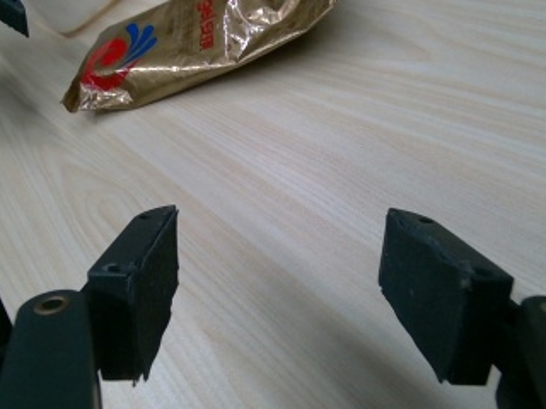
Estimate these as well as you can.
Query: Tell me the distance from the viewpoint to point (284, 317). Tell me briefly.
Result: Point (284, 317) sits 14.2 cm from the camera.
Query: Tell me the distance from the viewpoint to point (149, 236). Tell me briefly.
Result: Point (149, 236) sits 8.1 cm from the camera.
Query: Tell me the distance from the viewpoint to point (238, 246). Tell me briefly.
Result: Point (238, 246) sits 16.4 cm from the camera.
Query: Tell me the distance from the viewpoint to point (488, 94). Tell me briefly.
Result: Point (488, 94) sits 17.2 cm from the camera.
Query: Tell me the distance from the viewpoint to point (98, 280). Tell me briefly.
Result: Point (98, 280) sits 6.4 cm from the camera.
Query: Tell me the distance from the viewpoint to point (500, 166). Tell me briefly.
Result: Point (500, 166) sits 15.2 cm from the camera.
